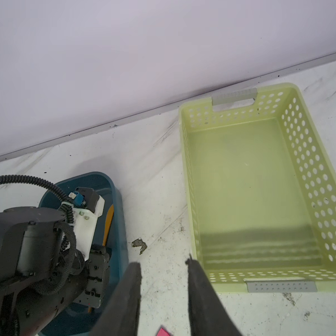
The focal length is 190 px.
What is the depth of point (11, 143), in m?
0.53
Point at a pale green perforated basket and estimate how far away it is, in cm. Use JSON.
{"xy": [259, 189], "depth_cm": 35.6}
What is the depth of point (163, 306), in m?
0.33
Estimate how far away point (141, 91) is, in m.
0.45
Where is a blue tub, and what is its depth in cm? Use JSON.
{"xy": [120, 232], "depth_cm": 32.8}
